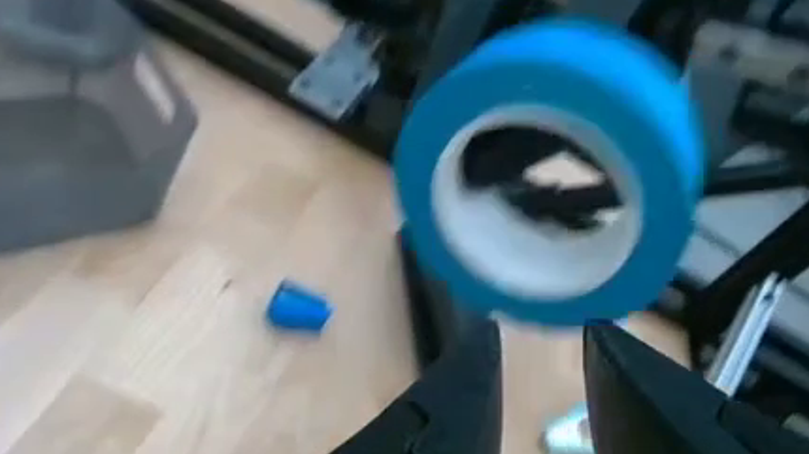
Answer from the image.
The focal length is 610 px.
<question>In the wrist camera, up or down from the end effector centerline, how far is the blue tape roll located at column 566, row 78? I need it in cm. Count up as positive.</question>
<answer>4.4</answer>
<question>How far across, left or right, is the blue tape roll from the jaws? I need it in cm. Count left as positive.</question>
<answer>-0.5</answer>
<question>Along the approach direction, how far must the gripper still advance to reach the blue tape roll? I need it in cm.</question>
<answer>1.5</answer>
